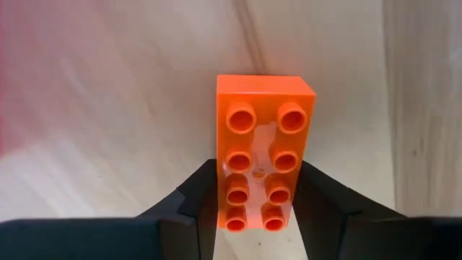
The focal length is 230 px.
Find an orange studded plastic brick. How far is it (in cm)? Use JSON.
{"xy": [261, 156], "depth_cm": 8.9}
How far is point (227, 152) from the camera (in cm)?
8.7
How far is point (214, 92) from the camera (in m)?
0.10
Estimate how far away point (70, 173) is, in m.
0.13
